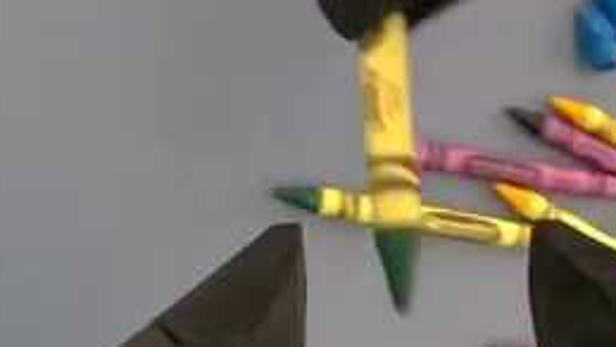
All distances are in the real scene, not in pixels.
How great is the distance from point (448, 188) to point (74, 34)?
122mm

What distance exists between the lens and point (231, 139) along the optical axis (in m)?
0.23

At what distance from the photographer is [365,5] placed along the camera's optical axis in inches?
5.43

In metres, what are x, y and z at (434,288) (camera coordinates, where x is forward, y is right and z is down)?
(0.243, 0.040, 0.036)

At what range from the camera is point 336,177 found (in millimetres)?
237

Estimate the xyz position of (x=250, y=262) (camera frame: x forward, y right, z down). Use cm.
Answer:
(9.1, -0.7, 1.0)

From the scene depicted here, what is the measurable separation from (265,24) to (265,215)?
0.06 m

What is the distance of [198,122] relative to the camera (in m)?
0.23

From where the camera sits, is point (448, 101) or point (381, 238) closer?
point (381, 238)

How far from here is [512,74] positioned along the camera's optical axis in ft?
0.84

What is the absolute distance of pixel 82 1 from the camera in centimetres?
22.0

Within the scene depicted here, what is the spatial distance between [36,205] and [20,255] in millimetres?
14

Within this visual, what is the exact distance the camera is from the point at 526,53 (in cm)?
25.8

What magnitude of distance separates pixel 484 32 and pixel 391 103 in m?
0.13

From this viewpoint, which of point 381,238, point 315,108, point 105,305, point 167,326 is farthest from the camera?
point 315,108

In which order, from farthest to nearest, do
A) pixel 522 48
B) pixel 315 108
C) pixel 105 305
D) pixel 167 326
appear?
pixel 522 48, pixel 315 108, pixel 105 305, pixel 167 326

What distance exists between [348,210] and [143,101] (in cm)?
6.7

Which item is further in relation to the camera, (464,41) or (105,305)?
(464,41)

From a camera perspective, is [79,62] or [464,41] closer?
[79,62]

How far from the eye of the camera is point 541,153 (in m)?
0.26

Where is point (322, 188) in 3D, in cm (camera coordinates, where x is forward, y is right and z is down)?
(23.0, 0.5, 0.4)

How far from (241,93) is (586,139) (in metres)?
0.12

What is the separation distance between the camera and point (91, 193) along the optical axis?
217 mm
